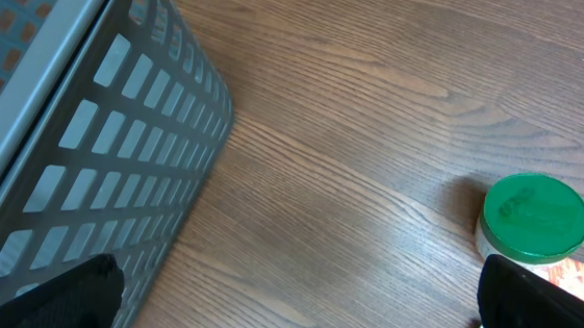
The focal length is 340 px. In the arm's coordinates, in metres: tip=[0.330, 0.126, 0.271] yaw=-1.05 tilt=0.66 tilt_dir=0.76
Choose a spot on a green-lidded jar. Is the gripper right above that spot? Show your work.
Green-lidded jar: pixel (533, 222)
Spot straight below the gripper: (331, 231)
Error right in the picture ≈ 0.153 m
Error up in the picture ≈ 0.012 m
Picture right, in the arm's axes = (cos(yaw), sin(yaw)) = (cos(-1.05), sin(-1.05)) = (0.498, -0.867)
Picture up, in the arm's axes = (-sin(yaw), cos(yaw)) = (0.867, 0.498)
Move = error right · picture right + error up · picture up = 0.153 · (0.498, -0.867) + 0.012 · (0.867, 0.498) = (0.087, -0.127) m
Target = tip + move = (0.330, 0.126) + (0.087, -0.127) = (0.417, -0.001) m
Distance to move = √(0.087² + (-0.127)²) = 0.154 m
Lined up (within 0.02 m)? 0.154 ≥ 0.02, so no
